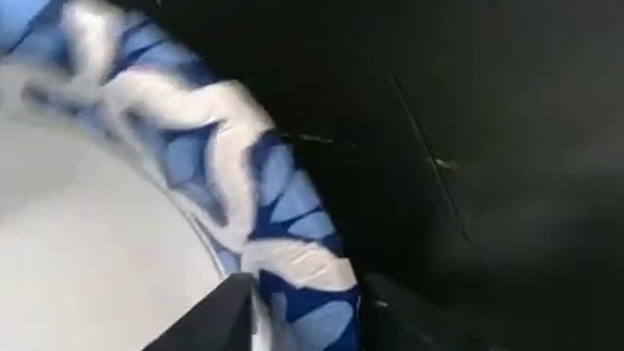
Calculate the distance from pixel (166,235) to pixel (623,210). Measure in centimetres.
11.7 centimetres
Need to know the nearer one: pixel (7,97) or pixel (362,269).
Pixel (7,97)
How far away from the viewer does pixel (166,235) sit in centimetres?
13.7 centimetres
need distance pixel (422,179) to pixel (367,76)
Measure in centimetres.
3.1 centimetres
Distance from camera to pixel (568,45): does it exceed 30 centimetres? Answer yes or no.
No
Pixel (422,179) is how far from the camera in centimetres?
14.2 centimetres
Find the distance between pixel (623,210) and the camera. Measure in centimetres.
13.8 centimetres
